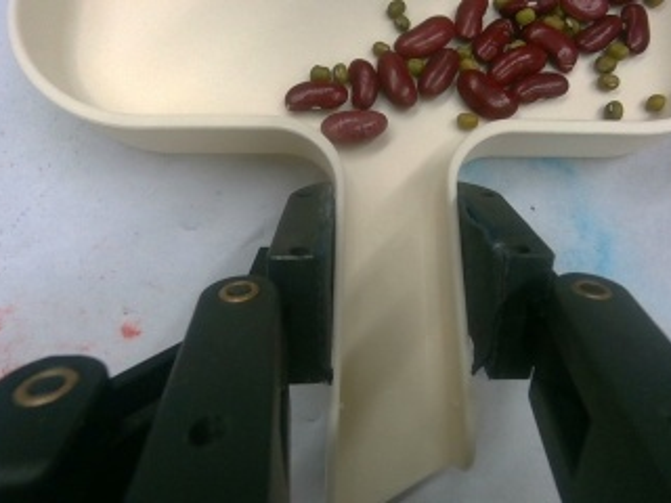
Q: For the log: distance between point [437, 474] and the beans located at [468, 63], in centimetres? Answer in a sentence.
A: I get 9.5 cm.
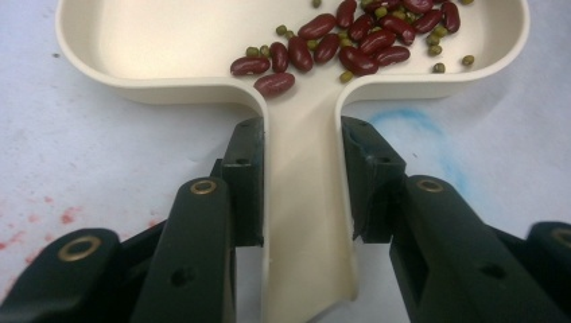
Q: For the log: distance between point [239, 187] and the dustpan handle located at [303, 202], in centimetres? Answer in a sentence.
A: I get 3.6 cm.
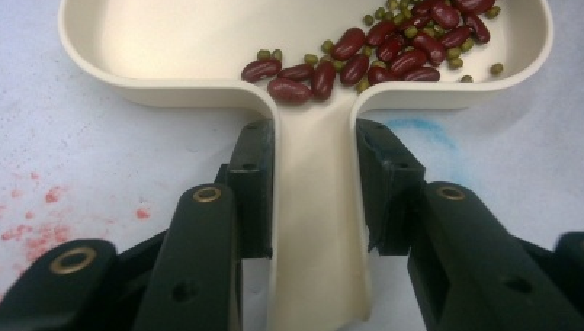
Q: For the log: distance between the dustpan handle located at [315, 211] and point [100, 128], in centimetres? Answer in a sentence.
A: I get 8.8 cm.
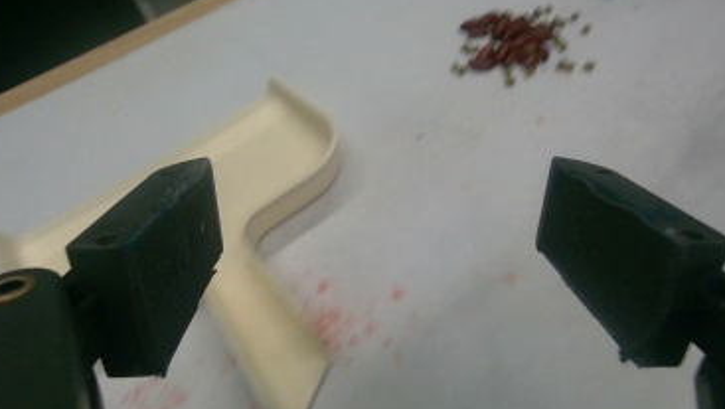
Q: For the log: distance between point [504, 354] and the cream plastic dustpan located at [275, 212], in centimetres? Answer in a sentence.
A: I get 12.3 cm.
